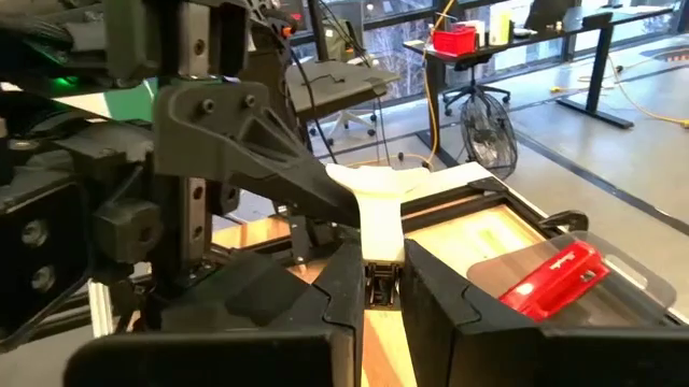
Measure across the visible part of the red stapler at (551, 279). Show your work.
Real size ≈ 6.2 cm
Edge pixels: (541, 265), (569, 302)
Size in the image = √((569 − 541)² + (302 − 265)²) = 46 px
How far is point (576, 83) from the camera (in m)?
3.594
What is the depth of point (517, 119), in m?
3.148
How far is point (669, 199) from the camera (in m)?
1.915
